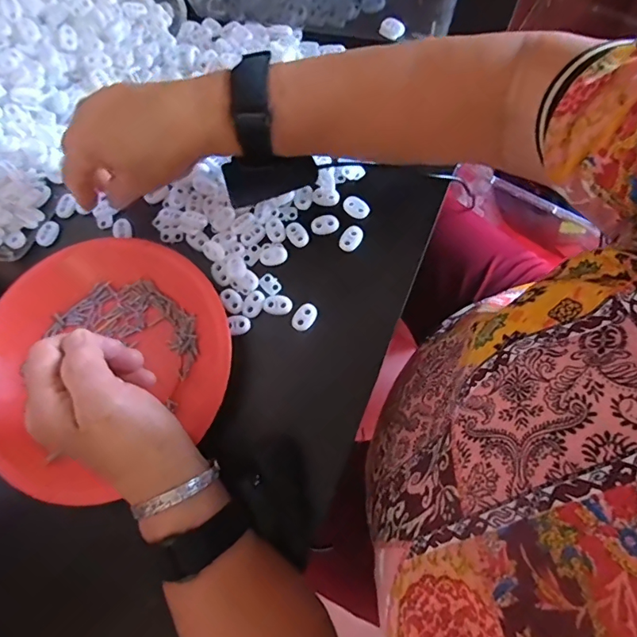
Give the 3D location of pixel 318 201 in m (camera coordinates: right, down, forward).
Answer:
(0.000, -0.102, 0.407)

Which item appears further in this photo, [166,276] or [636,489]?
[166,276]

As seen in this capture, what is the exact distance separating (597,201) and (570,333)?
0.258ft

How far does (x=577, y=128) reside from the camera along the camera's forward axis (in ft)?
0.765

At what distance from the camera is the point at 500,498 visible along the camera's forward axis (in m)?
0.222

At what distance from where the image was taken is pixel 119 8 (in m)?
0.448

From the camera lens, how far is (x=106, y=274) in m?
0.403

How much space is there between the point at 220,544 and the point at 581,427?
0.215 meters

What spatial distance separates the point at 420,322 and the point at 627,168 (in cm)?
41.4

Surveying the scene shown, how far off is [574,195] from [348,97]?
155mm

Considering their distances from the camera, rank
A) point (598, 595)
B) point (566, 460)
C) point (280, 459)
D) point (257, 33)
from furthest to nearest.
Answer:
point (257, 33) → point (280, 459) → point (566, 460) → point (598, 595)

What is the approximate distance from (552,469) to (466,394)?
0.068m

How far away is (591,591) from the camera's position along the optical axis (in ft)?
0.587

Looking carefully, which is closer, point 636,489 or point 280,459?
point 636,489

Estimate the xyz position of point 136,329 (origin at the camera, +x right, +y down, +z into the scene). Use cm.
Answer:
(-14.7, 0.8, 39.4)

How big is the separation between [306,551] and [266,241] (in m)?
0.239

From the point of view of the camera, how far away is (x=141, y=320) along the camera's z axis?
397 mm

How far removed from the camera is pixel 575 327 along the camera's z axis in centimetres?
22.6

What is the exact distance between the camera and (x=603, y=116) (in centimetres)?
22.0

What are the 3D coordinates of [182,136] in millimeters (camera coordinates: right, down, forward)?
(-90, -121, 318)

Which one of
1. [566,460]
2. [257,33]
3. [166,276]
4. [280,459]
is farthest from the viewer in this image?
[257,33]

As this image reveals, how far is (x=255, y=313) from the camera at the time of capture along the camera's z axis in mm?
388

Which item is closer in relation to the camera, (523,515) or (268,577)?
(523,515)
